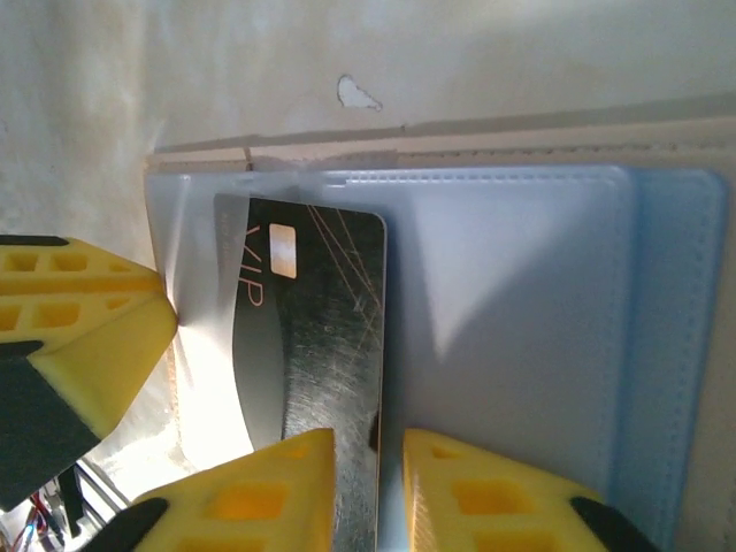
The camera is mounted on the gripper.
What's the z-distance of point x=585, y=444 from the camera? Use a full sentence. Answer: The distance between the lens and point x=585, y=444 is 2.8 in.
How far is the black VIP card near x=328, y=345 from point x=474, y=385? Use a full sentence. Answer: The direct distance between the black VIP card near x=328, y=345 and point x=474, y=385 works out to 1.4 in.
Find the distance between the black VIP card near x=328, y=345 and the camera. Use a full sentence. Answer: From the lens, the black VIP card near x=328, y=345 is about 4.1 in away.
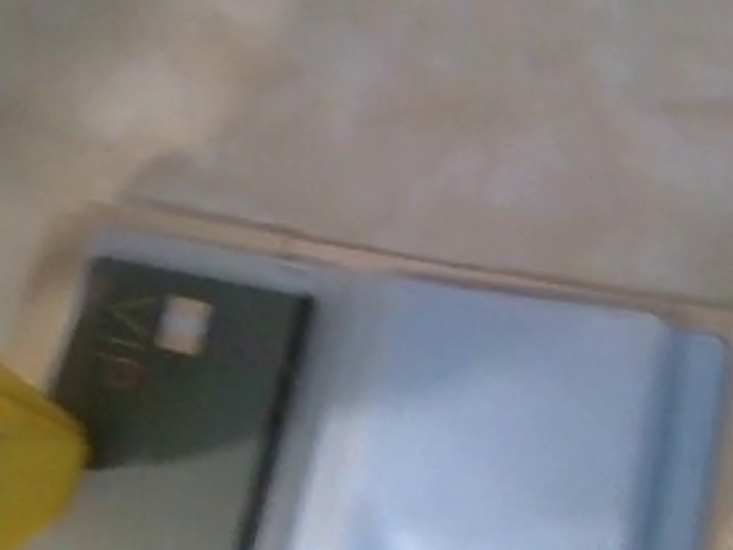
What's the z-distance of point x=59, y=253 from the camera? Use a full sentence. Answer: The distance between the lens and point x=59, y=253 is 9.6 in.
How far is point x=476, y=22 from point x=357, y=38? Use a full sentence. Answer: The direct distance between point x=476, y=22 and point x=357, y=38 works out to 1.1 in.
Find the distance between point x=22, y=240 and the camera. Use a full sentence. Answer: From the lens, point x=22, y=240 is about 9.8 in away.
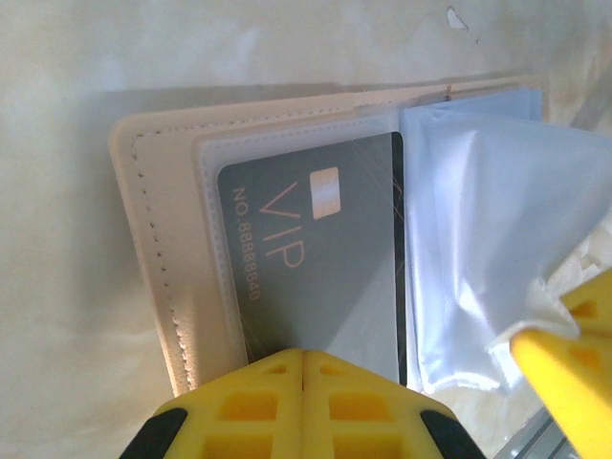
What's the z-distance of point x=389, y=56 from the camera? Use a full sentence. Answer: The distance between the lens and point x=389, y=56 is 4.2 in.
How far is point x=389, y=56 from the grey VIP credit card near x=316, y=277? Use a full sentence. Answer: The direct distance between point x=389, y=56 and the grey VIP credit card near x=316, y=277 works out to 2.6 in.
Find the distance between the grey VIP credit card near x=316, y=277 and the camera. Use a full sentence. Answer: From the lens, the grey VIP credit card near x=316, y=277 is about 3.8 in away.
